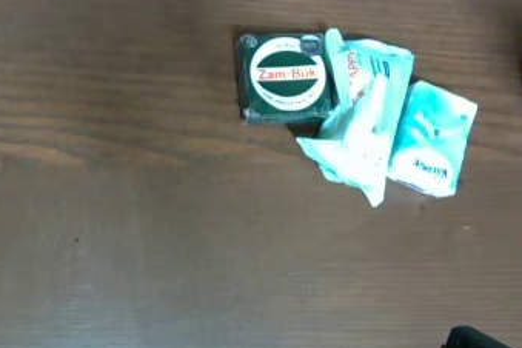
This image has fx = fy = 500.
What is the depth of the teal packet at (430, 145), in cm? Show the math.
True span: about 7.8 cm
Edge pixels: (419, 190), (445, 90)
Span in pixels = sqrt((445 - 419)^2 + (190 - 90)^2) = 103 px
Distance from the camera = focal length * true span / span in pixels = 500 * 7.8 / 103 = 37.9 cm
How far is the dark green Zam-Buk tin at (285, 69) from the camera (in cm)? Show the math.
True span: about 6.6 cm
Edge pixels: (285, 34), (285, 122)
Span in pixels = 122 - 34 = 88 px
Distance from the camera = focal length * true span / span in pixels = 500 * 6.6 / 88 = 37.5 cm
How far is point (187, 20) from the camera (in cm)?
38.8
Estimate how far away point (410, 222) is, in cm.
38.0
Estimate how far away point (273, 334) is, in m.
0.36
